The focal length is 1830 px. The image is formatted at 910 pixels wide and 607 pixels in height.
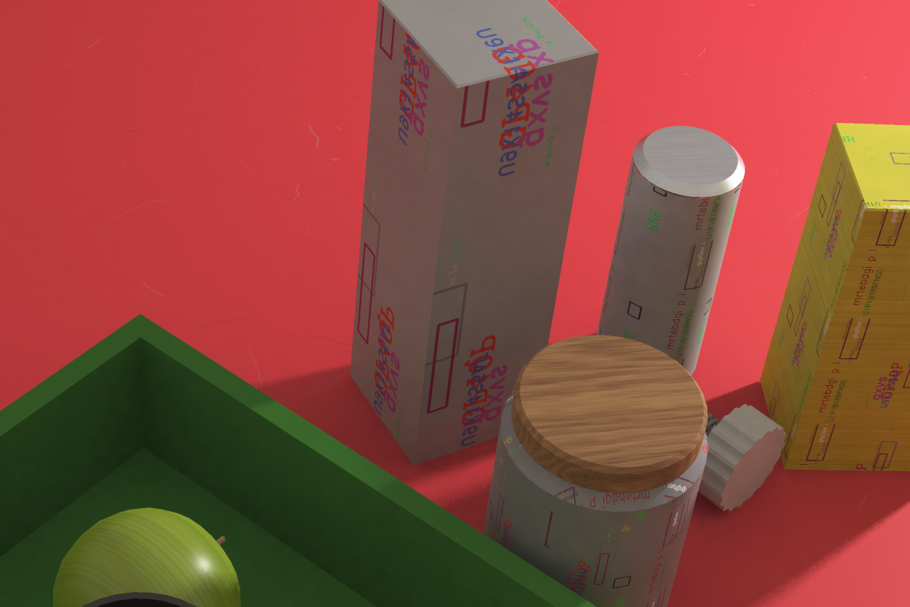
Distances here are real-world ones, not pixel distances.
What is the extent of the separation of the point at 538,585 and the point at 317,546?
125 millimetres

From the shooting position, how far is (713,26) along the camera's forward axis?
118.8cm

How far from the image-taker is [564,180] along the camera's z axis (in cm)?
79.8

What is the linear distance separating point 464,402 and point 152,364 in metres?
0.148

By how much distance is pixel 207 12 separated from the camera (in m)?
1.146

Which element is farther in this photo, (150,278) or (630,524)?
(150,278)

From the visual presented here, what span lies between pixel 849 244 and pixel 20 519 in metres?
0.386

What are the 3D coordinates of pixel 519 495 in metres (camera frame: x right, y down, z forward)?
(0.026, 0.077, 0.740)

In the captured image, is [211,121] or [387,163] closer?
[387,163]

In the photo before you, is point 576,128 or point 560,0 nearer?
point 576,128

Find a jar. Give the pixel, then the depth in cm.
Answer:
[600,468], 71.1 cm

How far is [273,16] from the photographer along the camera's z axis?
1150mm

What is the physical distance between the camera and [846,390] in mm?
862

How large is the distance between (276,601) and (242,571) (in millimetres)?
23

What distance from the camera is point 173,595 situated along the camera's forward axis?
71.7 centimetres

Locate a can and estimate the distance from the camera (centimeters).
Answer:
[672,240], 85.9 centimeters

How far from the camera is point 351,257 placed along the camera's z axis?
3.235ft

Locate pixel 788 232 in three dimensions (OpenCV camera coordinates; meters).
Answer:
(0.189, -0.040, 1.037)

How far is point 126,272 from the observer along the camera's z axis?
0.960m
